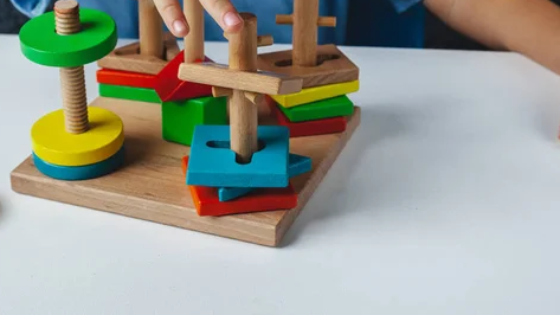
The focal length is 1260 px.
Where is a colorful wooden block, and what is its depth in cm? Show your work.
Location: (239, 204)
Edge pixels: (190, 193), (297, 203)
Size in pixels = √((297 − 190)² + (203 − 193)²) = 107 px
True size ≈ 6.4 cm
Depth = focal length × true size / size in pixels = 1260 × 6.4 / 107 = 75.4 cm
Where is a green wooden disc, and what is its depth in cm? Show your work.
Location: (69, 45)
Edge pixels: (21, 44), (116, 34)
Size in pixels = √((116 − 21)² + (44 − 34)²) = 96 px
True size ≈ 5.8 cm
Depth = focal length × true size / size in pixels = 1260 × 5.8 / 96 = 76.1 cm
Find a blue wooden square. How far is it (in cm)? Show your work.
Location: (226, 166)
Edge pixels: (190, 159), (287, 159)
Size in pixels = 287 − 190 = 97 px
True size ≈ 5.8 cm
Depth = focal length × true size / size in pixels = 1260 × 5.8 / 97 = 75.3 cm
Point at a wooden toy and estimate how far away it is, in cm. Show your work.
Location: (162, 160)
Edge pixels: (13, 188), (352, 134)
Size in pixels = √((352 − 13)² + (188 − 134)²) = 343 px
True size ≈ 21.0 cm
Depth = focal length × true size / size in pixels = 1260 × 21.0 / 343 = 77.1 cm
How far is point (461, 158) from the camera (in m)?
0.834
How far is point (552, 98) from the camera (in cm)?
93.1
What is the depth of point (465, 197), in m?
0.786
